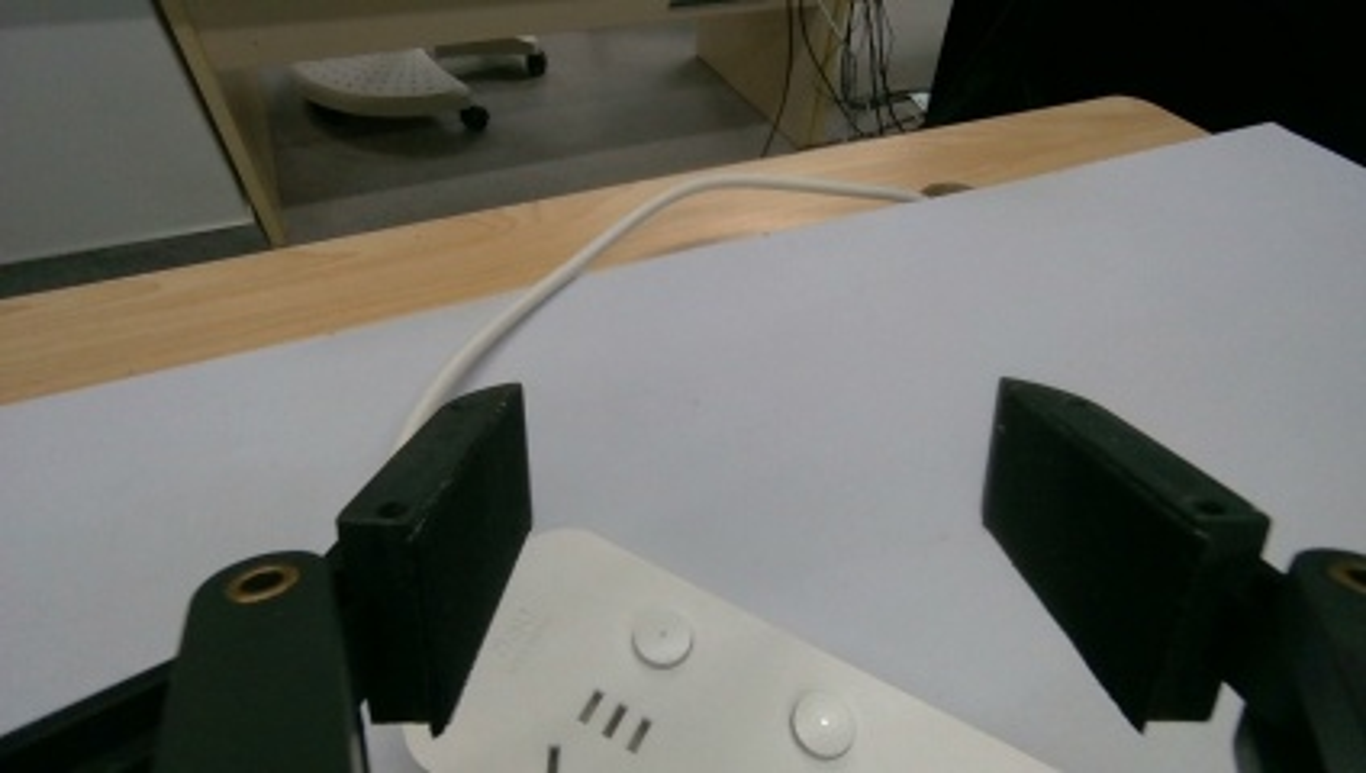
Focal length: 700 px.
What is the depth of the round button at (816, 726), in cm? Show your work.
True size ≈ 1.4 cm
Opposite edges: (794, 726), (855, 726)
Apparent size = 855 - 794 = 61 px
Distance from the camera = focal length × true size / apparent size = 700 × 1.4 / 61 = 16.1 cm
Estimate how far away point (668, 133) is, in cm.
163.6
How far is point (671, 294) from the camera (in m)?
0.305
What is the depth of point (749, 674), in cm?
16.5
